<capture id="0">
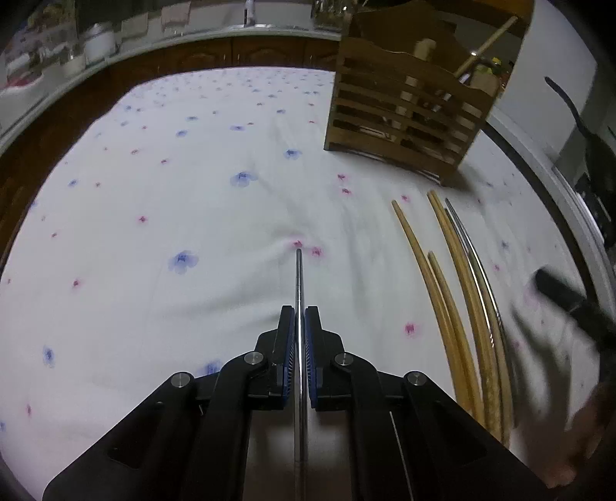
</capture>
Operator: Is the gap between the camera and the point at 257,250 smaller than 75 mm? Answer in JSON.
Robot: {"estimate": false}
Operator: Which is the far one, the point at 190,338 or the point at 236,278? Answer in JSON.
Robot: {"estimate": "point at 236,278"}
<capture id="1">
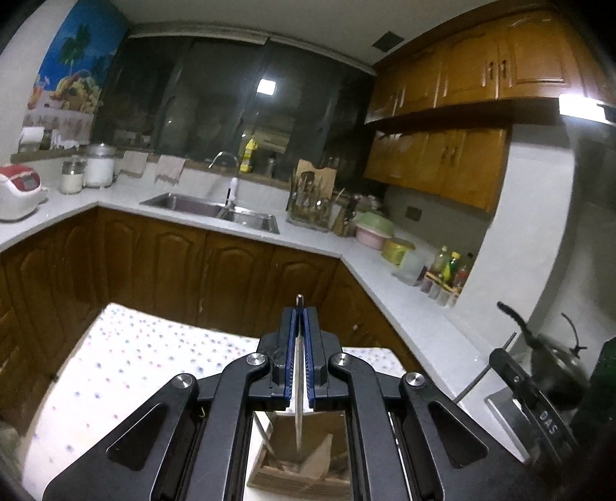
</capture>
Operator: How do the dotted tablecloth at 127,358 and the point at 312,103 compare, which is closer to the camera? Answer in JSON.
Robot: {"estimate": "dotted tablecloth at 127,358"}
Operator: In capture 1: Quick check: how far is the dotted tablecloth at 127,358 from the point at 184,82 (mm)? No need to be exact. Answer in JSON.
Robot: {"estimate_mm": 1937}
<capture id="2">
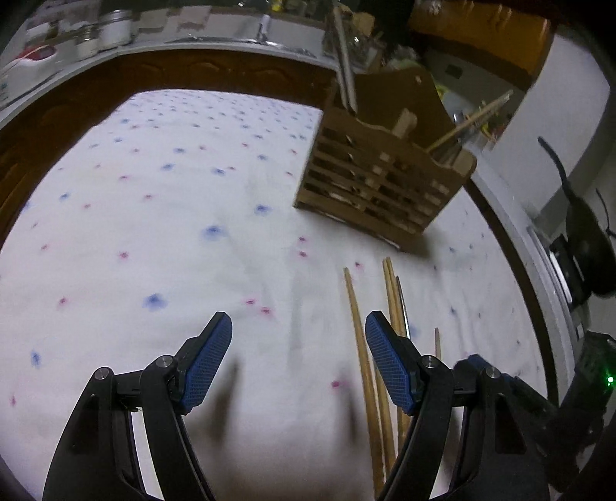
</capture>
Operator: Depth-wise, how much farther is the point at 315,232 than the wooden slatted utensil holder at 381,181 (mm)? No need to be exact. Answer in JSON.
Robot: {"estimate_mm": 32}
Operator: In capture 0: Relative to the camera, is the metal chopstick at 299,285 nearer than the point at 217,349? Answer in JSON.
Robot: {"estimate": false}
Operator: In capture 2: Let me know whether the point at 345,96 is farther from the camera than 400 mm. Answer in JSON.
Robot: {"estimate": false}
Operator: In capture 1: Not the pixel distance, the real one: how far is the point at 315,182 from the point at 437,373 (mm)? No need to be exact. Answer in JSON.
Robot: {"estimate_mm": 1265}
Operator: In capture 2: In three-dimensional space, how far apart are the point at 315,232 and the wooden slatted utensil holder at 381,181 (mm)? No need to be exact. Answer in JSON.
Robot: {"estimate_mm": 82}
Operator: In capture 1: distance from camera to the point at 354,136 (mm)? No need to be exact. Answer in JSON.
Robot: {"estimate_mm": 1729}
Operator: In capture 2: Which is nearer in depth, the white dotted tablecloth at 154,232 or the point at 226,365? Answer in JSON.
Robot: {"estimate": "point at 226,365"}
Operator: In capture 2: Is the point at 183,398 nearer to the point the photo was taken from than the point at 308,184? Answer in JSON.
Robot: {"estimate": true}
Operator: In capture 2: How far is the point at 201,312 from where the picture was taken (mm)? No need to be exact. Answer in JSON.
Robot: {"estimate_mm": 158}
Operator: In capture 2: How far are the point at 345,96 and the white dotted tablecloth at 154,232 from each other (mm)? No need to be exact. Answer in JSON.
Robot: {"estimate_mm": 194}
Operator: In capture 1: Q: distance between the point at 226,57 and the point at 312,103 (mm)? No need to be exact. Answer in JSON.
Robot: {"estimate_mm": 816}
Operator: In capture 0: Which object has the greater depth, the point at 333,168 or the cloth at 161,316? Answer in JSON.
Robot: {"estimate": "point at 333,168"}
